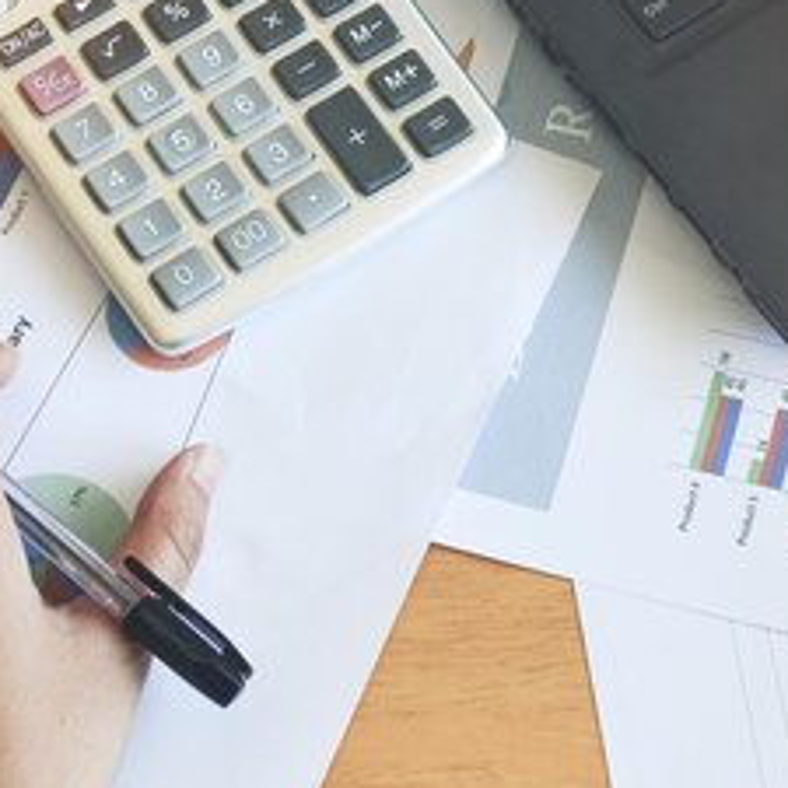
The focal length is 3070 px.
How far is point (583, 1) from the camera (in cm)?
77.1
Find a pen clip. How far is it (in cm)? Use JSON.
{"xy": [183, 639], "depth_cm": 71.0}
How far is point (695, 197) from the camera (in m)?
0.75
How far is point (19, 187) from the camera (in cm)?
77.7
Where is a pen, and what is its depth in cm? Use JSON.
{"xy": [33, 520], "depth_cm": 72.5}
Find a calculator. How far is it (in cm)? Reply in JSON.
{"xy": [166, 12], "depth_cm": 76.9}
